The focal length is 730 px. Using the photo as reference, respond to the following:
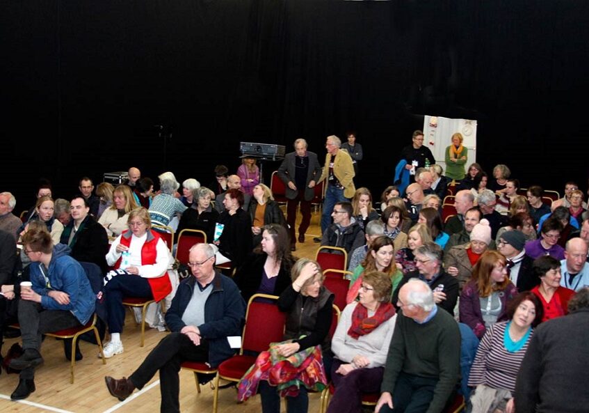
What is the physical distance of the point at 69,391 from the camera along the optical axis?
205 inches

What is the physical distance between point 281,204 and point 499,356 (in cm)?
776

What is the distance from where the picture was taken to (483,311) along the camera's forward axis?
15.8 feet

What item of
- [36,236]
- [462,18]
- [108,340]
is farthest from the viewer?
[462,18]

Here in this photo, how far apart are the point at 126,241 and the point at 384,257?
227 cm

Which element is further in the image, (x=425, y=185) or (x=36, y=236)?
(x=425, y=185)

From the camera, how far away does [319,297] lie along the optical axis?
4.70 metres

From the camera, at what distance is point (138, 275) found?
6.01m

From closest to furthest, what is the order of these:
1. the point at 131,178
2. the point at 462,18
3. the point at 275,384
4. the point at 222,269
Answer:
the point at 275,384
the point at 222,269
the point at 131,178
the point at 462,18

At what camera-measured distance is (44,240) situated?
5266 mm

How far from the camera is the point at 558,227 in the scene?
5.99 m

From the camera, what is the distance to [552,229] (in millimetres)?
5945

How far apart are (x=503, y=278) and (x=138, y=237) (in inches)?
119

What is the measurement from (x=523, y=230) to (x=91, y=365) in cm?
400

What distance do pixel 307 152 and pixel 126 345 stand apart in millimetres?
4792

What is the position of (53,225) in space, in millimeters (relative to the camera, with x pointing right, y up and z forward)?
(-2152, -168, 6512)

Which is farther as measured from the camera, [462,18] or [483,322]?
[462,18]

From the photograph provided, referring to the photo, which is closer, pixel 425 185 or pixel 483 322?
pixel 483 322

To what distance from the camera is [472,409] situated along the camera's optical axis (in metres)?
4.07

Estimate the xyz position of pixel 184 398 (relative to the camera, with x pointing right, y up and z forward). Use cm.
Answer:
(-78, -136, 514)

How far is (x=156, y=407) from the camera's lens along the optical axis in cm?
496

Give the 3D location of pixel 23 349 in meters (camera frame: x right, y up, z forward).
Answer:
(-1.93, -1.02, 5.19)

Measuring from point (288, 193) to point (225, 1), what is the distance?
4.38 meters
